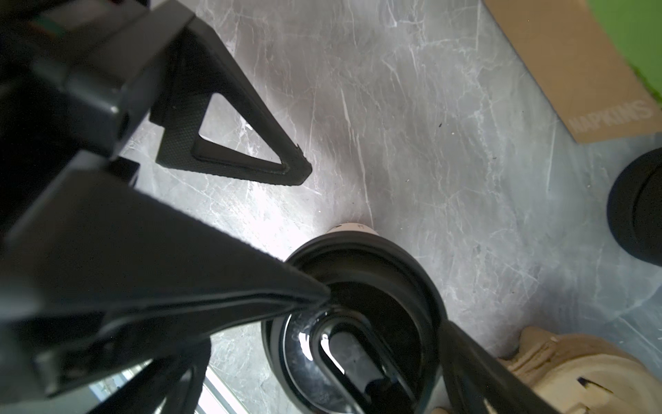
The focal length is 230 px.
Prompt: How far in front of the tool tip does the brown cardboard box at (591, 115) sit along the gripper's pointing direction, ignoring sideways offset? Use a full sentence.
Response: Along the gripper's pointing direction, the brown cardboard box at (591, 115) lies ahead of the fingertips by 0.111 meters.

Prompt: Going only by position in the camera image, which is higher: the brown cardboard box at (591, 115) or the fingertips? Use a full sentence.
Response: The brown cardboard box at (591, 115) is higher in the camera image.

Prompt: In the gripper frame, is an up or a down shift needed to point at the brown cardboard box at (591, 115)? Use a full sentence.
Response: In gripper coordinates, the vertical direction toward the brown cardboard box at (591, 115) is up.

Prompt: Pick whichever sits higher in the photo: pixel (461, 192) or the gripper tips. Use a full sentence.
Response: In the photo, pixel (461, 192) appears higher than the gripper tips.

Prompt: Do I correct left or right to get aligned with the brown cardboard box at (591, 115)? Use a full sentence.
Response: To bring the tool in line with the brown cardboard box at (591, 115), nudge it right.

